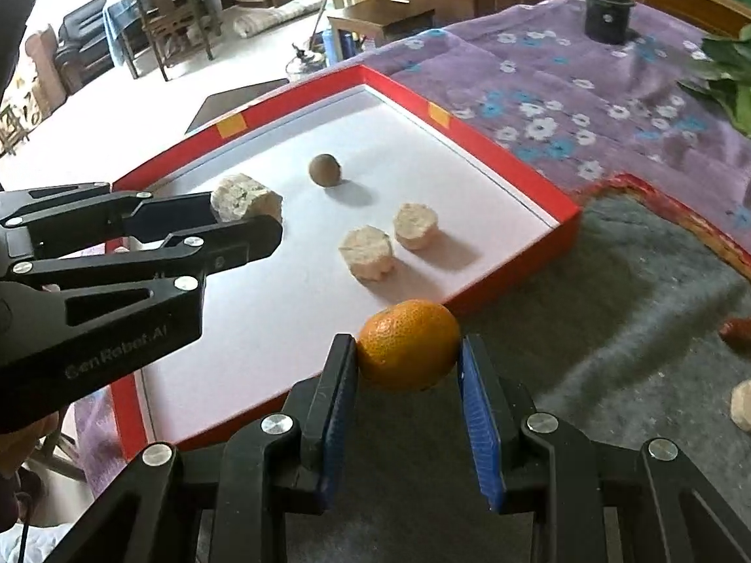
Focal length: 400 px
Prompt: With two side-by-side cameras at this spot, which would have the smaller pixel offset between views: the brown round fruit at x=325, y=171 or the orange at x=409, y=342?
Response: the brown round fruit

Prompt: After turning the picture upside down, would the orange at x=409, y=342 end up nearer the top edge than the brown round fruit at x=325, y=171?
Response: yes

Prompt: Turn the image upside down: which of the orange at x=409, y=342 or the pale cut fruit chunk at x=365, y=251 would now appear lower?
Response: the pale cut fruit chunk

